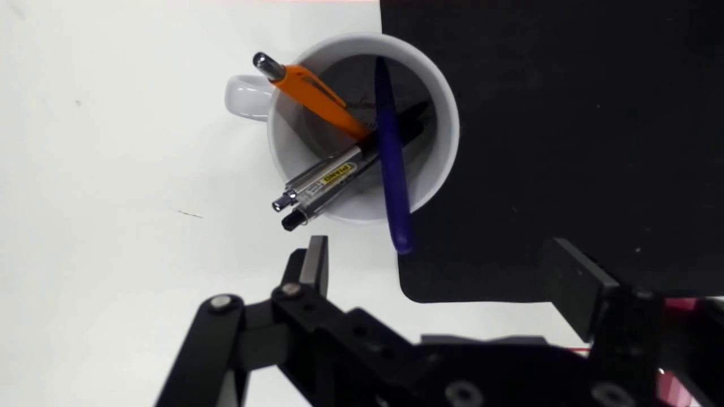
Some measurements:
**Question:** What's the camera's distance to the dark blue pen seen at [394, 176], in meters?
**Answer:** 0.184 m

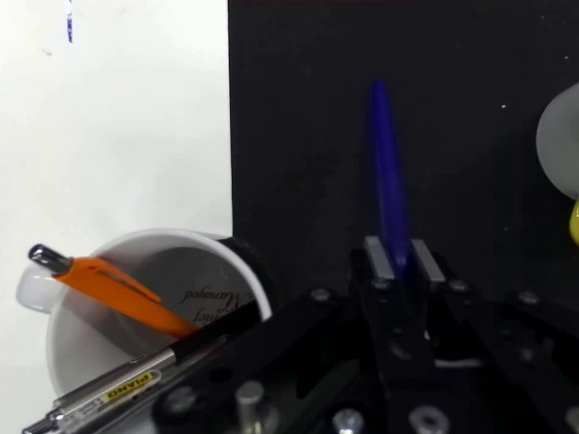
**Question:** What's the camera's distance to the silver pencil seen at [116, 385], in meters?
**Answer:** 0.164 m

